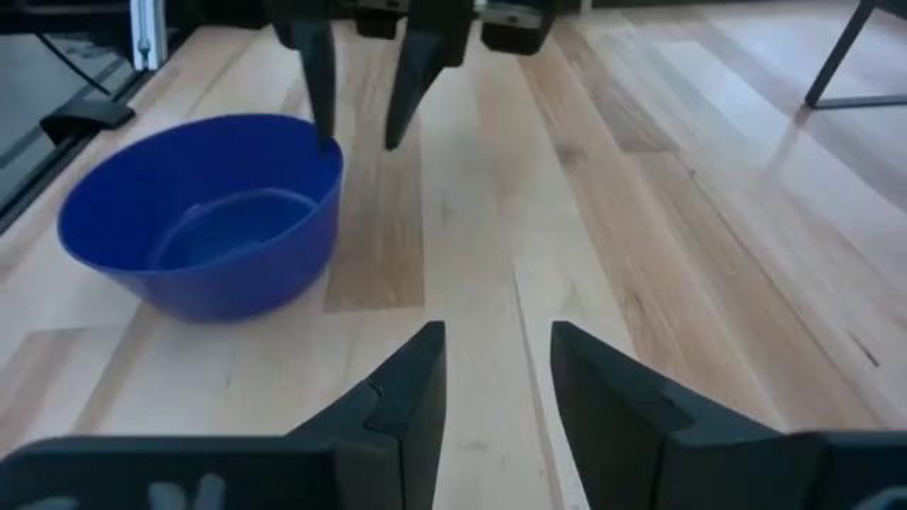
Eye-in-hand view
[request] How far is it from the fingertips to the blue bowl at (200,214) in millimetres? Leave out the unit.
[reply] 209
